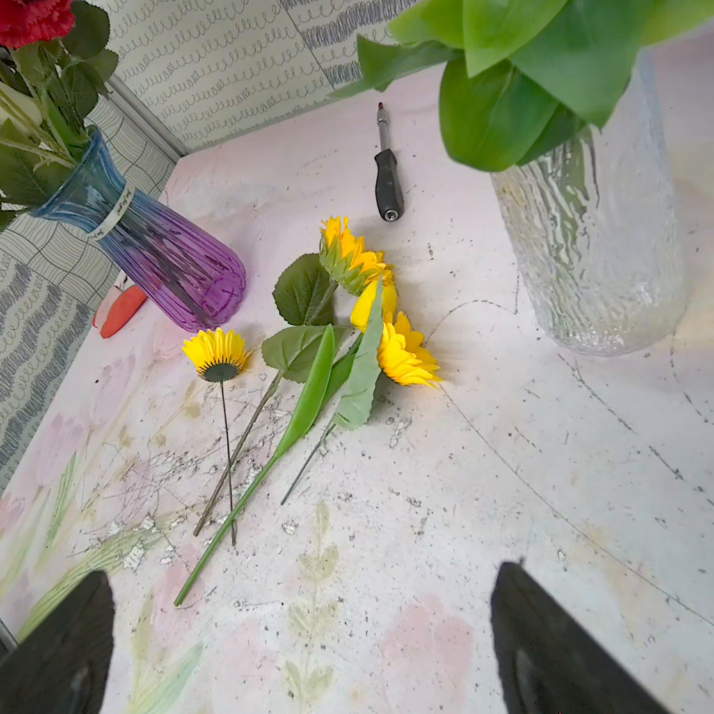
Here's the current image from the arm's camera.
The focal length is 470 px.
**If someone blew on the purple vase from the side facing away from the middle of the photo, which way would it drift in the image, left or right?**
right

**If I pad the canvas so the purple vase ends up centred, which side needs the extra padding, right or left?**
left

